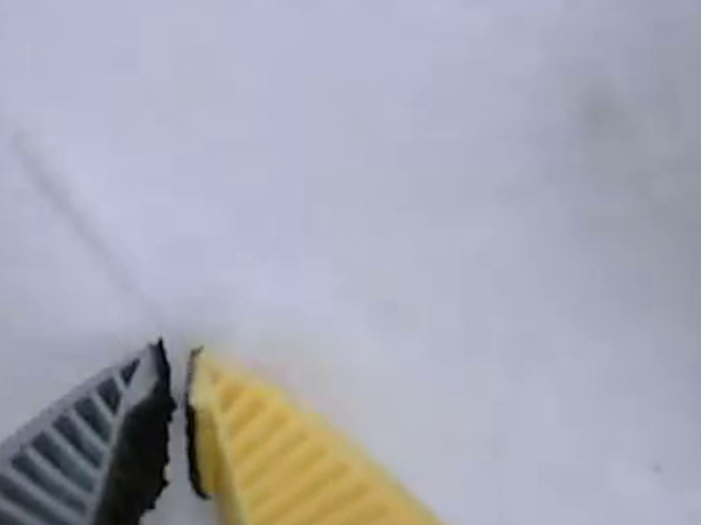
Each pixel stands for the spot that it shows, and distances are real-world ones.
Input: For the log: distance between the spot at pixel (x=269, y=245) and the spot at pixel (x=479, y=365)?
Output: Roughly 36 mm
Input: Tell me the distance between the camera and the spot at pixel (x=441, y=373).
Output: Roughly 141 mm
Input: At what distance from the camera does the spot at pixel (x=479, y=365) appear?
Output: Roughly 140 mm
